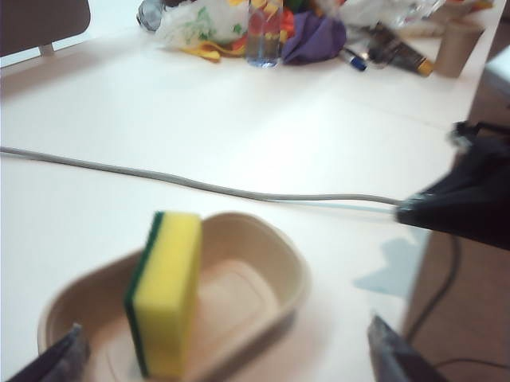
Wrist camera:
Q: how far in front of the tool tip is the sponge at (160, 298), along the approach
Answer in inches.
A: 3.1
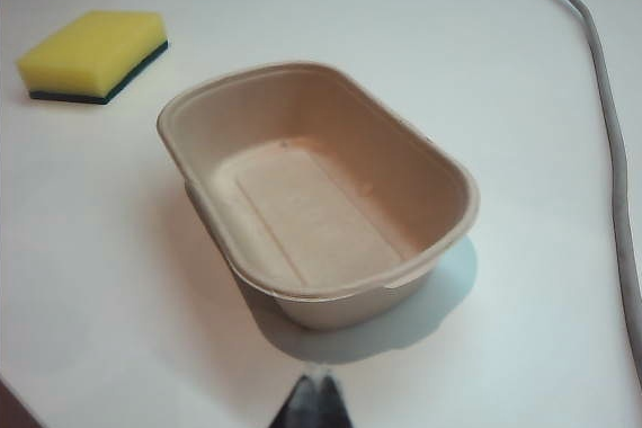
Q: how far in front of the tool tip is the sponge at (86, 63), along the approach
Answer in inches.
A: 12.0
